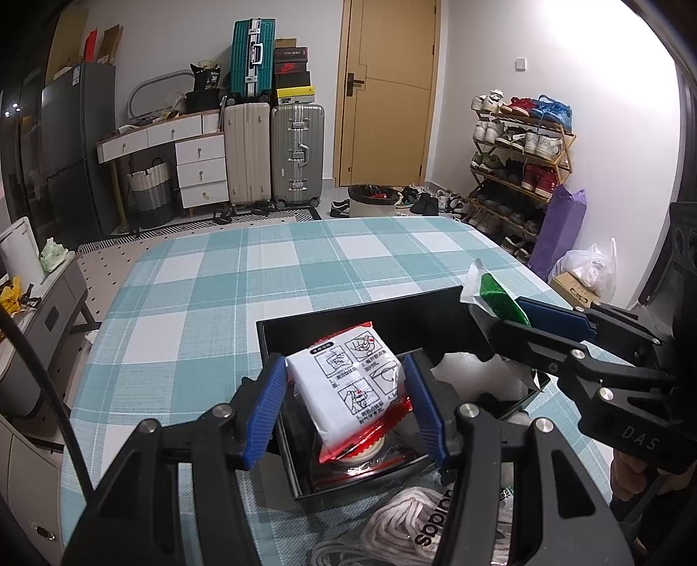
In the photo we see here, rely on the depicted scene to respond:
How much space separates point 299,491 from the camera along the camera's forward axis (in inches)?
3.52

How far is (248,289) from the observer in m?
0.32

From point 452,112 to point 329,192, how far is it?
135.0 cm

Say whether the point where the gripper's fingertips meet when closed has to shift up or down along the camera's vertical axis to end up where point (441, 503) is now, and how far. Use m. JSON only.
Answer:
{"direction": "down", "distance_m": 0.080}

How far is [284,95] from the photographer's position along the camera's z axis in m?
1.38

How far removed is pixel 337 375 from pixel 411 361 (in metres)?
0.03

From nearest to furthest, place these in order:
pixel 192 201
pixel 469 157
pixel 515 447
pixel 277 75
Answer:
pixel 515 447, pixel 277 75, pixel 192 201, pixel 469 157

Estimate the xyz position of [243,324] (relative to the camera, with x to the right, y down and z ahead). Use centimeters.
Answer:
(-11.0, 3.7, 27.0)

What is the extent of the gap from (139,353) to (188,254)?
21.3cm

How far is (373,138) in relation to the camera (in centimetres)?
208.4

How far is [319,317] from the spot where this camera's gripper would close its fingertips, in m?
0.06

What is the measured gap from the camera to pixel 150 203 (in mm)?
1401

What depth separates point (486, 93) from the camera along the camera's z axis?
142.0cm

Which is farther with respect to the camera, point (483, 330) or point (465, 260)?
point (465, 260)

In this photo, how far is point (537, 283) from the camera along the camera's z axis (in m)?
0.38

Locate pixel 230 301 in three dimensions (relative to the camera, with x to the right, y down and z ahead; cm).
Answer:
(-13.9, 1.4, 29.9)

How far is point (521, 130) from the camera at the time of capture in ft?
3.58

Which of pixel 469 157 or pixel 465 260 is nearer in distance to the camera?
pixel 465 260

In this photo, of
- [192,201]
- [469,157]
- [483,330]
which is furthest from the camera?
[469,157]

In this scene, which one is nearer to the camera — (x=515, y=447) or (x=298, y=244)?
(x=515, y=447)

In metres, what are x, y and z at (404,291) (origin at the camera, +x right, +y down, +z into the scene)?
(0.074, 0.002, 0.339)

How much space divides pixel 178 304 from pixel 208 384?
13.6 centimetres

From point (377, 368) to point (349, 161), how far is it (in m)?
2.35

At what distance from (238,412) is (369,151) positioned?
96.36 inches

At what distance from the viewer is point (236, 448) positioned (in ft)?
0.20

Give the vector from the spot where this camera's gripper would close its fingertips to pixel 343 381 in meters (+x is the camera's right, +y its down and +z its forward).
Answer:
(-0.001, 0.005, -0.018)

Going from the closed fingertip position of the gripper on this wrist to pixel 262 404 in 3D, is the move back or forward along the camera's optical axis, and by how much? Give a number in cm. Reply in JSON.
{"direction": "back", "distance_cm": 4.8}
